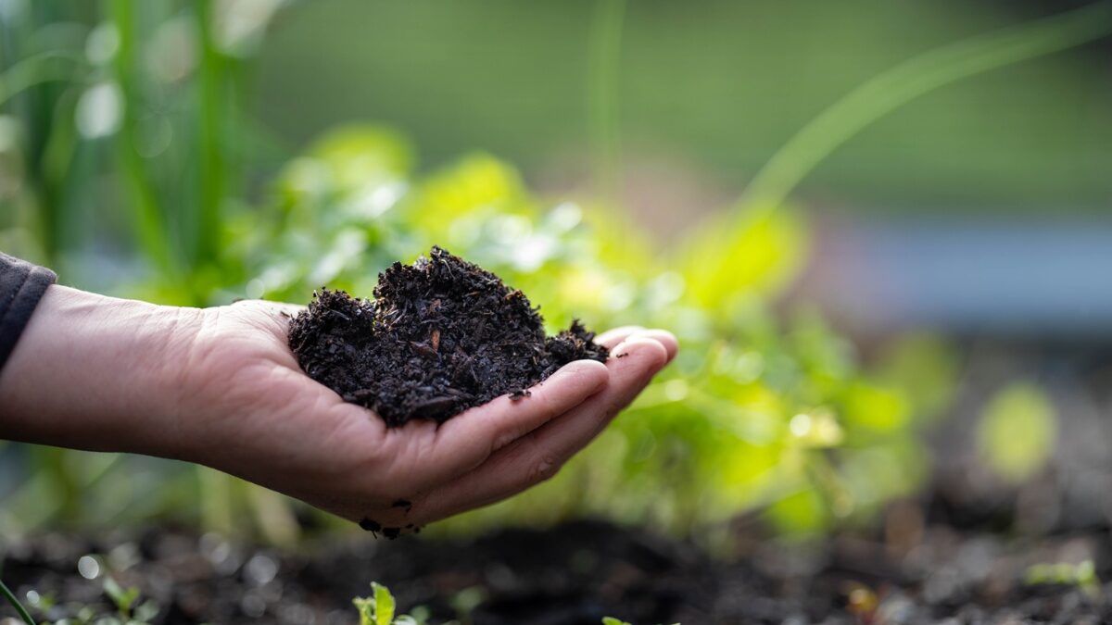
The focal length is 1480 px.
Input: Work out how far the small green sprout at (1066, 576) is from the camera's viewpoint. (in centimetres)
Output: 68.6
